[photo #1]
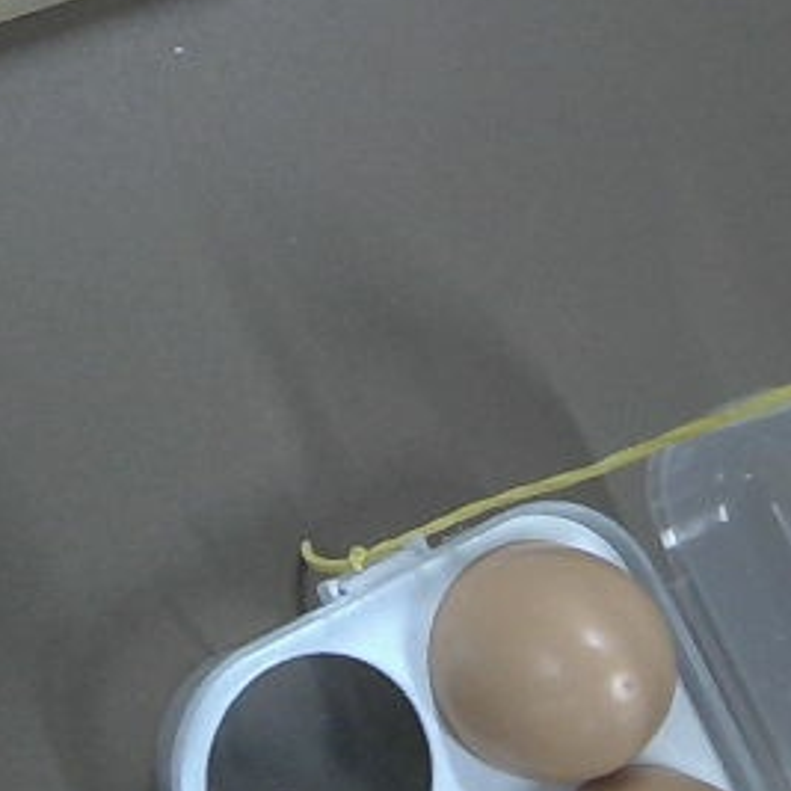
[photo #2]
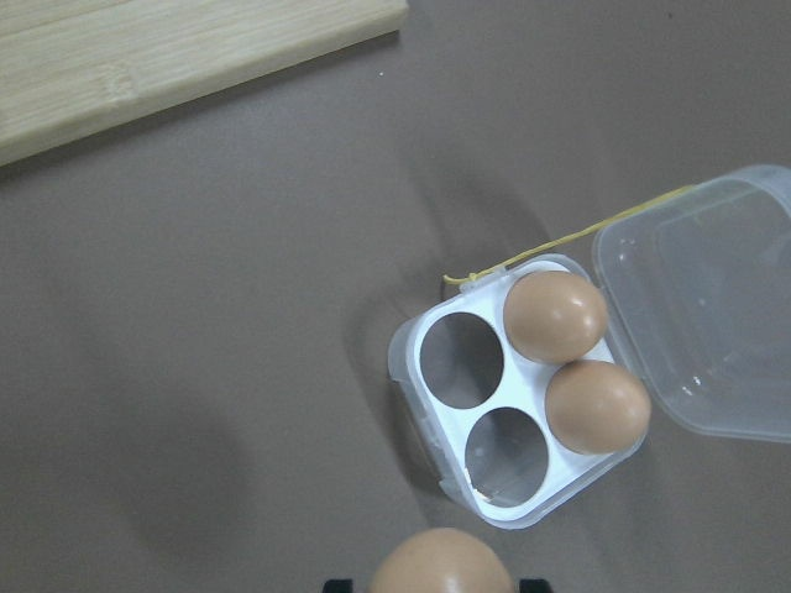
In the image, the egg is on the right.
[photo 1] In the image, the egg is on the right.
